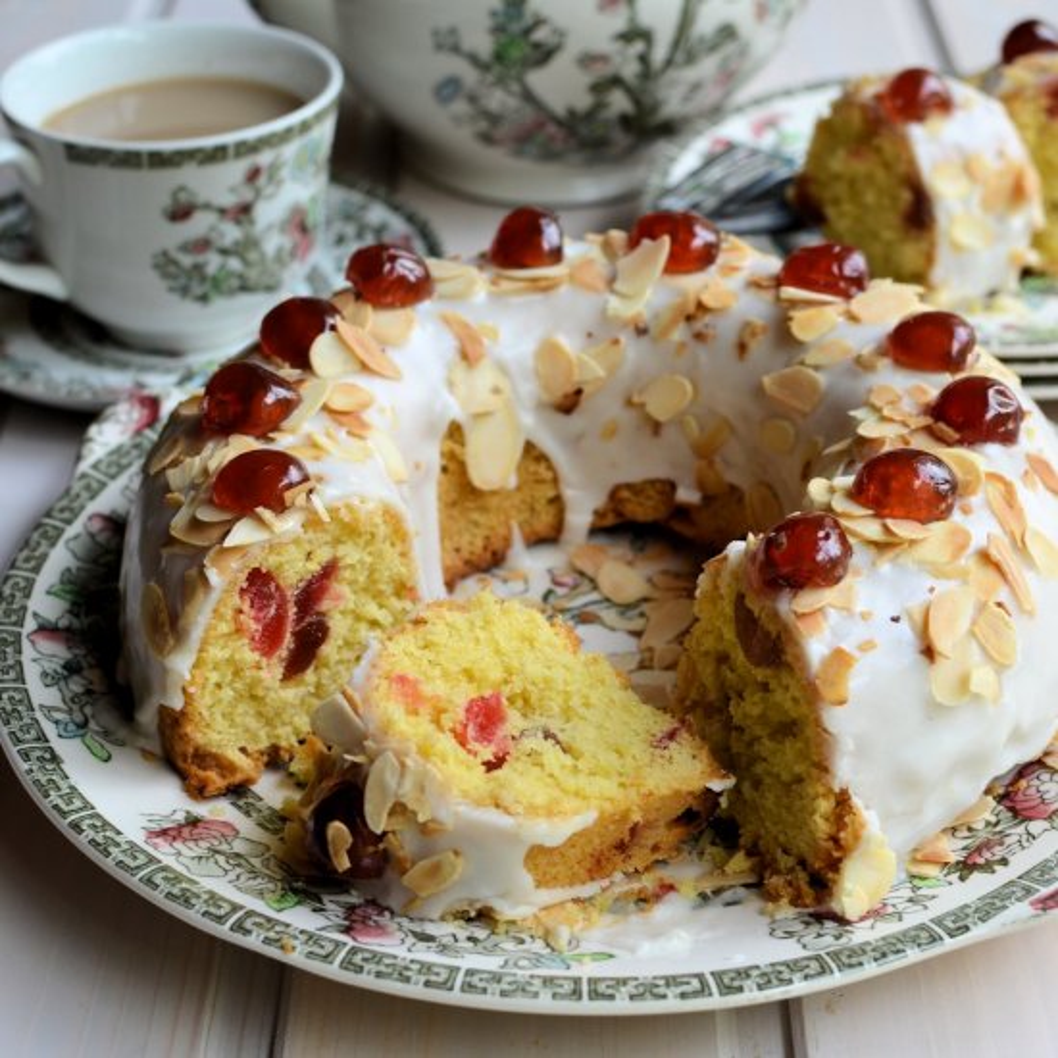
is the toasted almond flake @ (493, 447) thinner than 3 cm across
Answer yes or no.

Yes

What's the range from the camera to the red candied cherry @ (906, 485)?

About 51.6 cm

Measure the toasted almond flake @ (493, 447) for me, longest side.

About 2.0 cm

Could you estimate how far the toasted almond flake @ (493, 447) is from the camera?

About 60.0 cm

